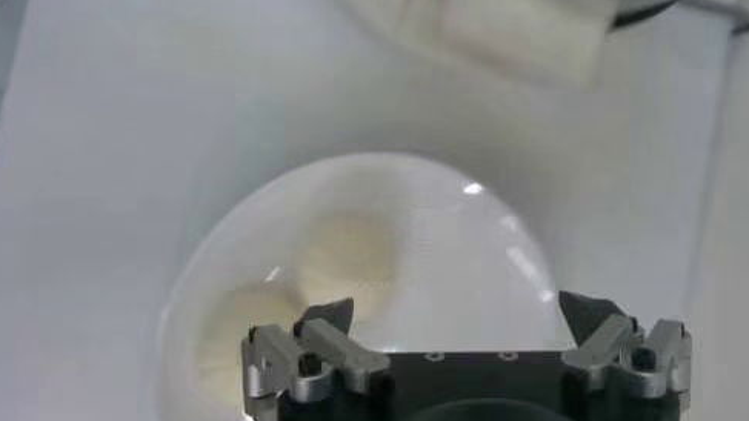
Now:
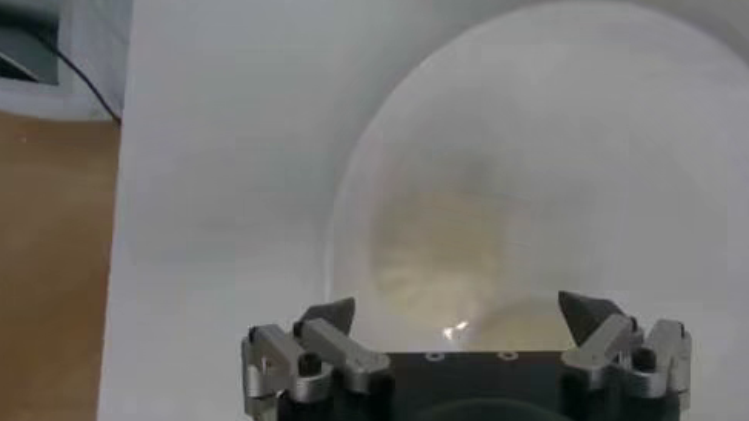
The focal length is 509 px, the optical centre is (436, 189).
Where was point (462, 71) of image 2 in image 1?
[291, 195]
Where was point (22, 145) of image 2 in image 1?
out of view
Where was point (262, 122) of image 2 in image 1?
[112, 223]
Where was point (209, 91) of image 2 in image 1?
[65, 194]
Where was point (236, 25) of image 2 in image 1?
[96, 140]
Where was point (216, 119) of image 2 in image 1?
[68, 218]
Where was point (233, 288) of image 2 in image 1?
[67, 367]
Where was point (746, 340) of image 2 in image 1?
hidden
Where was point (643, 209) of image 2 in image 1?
[435, 308]
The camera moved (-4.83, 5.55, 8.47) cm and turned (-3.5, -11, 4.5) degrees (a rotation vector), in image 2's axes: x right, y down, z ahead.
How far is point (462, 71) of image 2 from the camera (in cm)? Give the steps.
Same point in image 1: (291, 195)
Lens distortion: small
With the camera's turn undone = (291, 195) rotated by (3.5, 11, -4.5) degrees = (392, 171)
Shift in y = 171 - 71 = 100 px
Pixels from centre = 171 - 189 = -18 px
Depth = (focal length * move down - pixels from centre * move ahead) / shift = (509 * 5.55 - (-18) * 8.47) / 100 = (2824.95 - (-152.46)) / 100 = 2977.41 / 100 = 29.8 cm
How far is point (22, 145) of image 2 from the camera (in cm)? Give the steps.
Same point in image 1: out of view, so can't triangulate
Estimated depth: about 87.3 cm
